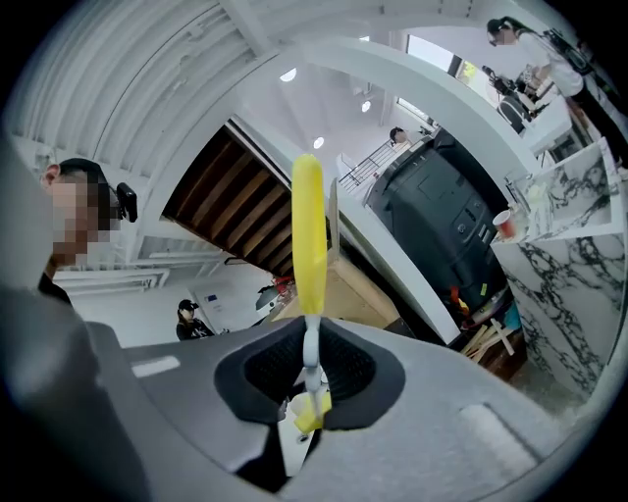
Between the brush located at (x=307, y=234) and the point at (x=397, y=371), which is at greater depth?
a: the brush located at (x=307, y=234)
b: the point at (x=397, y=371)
a
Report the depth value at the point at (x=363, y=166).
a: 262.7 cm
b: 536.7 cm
b
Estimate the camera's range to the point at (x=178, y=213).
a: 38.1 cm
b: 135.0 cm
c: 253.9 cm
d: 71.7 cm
b
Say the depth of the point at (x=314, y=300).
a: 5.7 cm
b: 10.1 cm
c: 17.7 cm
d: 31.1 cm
b
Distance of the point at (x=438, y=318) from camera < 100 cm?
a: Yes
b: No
a
